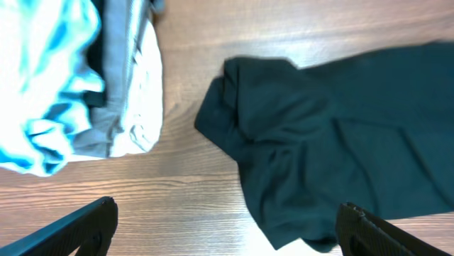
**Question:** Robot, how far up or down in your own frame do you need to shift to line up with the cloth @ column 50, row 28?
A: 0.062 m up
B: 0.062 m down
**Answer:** A

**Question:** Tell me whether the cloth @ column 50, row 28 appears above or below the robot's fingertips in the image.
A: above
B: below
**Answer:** A

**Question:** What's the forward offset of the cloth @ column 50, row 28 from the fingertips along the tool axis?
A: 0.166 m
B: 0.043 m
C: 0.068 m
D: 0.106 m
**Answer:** A

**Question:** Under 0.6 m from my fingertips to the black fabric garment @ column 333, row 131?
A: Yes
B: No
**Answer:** A

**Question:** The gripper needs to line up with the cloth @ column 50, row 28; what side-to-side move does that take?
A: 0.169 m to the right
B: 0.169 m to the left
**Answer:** B

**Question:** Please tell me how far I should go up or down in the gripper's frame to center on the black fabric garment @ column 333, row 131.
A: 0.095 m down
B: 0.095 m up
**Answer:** A

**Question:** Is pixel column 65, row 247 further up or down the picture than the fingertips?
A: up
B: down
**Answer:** B

